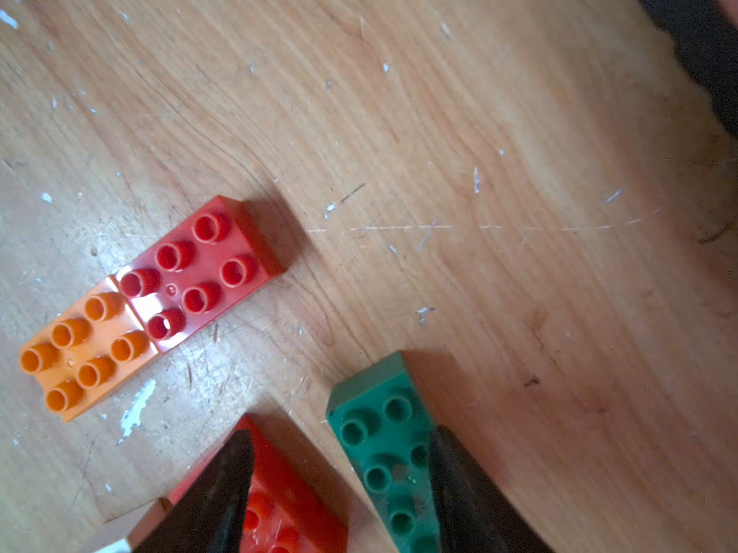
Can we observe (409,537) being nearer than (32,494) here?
Yes

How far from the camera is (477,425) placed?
0.13m

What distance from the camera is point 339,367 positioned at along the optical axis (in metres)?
0.12

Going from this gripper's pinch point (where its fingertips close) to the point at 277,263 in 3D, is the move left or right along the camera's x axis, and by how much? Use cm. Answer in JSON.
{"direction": "left", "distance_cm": 2.8}

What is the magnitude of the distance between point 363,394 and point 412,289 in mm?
41

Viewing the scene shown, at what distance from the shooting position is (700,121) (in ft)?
0.38

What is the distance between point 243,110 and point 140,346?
0.09 m

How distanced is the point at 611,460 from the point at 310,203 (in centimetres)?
14.7

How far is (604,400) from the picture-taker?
0.412 feet

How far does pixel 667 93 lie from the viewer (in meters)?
0.12

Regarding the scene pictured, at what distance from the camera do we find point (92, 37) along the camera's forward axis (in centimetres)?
11.4

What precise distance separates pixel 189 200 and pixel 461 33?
0.390ft

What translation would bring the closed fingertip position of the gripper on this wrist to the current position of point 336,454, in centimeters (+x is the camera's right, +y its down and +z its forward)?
(-0.6, 1.9, 3.3)

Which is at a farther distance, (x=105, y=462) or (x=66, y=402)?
(x=105, y=462)

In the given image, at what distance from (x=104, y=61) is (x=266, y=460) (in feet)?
0.53

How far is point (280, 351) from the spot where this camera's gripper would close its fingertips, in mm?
46

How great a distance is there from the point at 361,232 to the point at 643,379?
0.380ft

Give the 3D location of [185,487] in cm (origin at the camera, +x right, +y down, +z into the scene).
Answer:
(-7.3, 7.8, 11.8)

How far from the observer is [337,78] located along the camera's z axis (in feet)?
0.38

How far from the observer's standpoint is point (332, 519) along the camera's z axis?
0.13 m

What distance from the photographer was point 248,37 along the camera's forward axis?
0.11 meters

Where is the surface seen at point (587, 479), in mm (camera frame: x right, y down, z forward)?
(83, 73, 128)

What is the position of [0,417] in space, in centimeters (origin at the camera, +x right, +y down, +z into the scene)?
(-16.9, 6.1, 12.8)

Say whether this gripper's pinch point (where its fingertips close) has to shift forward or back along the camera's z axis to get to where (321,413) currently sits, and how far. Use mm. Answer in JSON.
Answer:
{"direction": "forward", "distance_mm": 31}

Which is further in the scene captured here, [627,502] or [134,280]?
[627,502]
